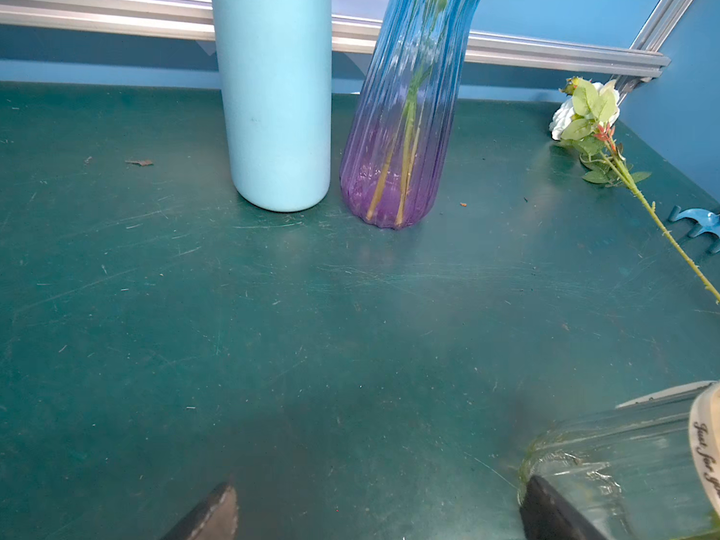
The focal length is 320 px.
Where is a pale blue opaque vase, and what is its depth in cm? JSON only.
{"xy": [270, 21], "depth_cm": 20.6}
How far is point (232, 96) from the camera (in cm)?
24.7
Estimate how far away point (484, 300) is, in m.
0.309
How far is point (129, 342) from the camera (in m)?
0.225
